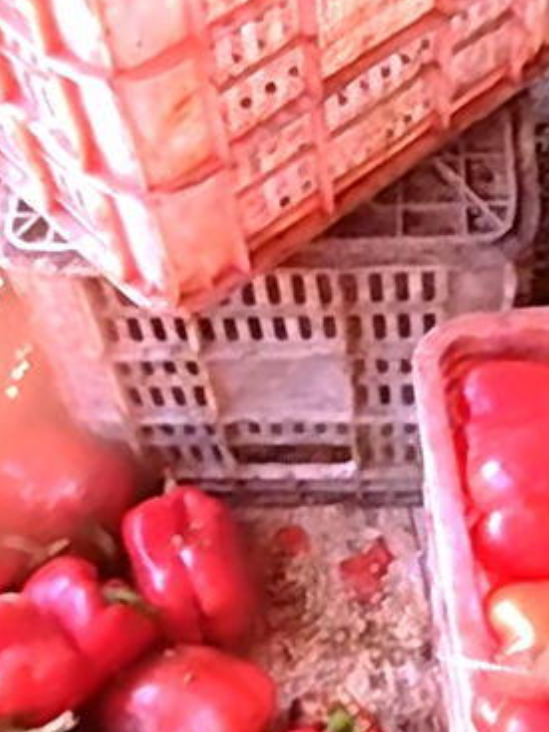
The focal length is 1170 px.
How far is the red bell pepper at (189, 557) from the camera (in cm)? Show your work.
Edges: (189, 486), (189, 642)
Real size ≈ 11.3 cm
Apparent size = 642 − 486 = 156 px
Depth = focal length × real size ÷ apparent size = 1170 × 11.3 ÷ 156 = 84.8 cm
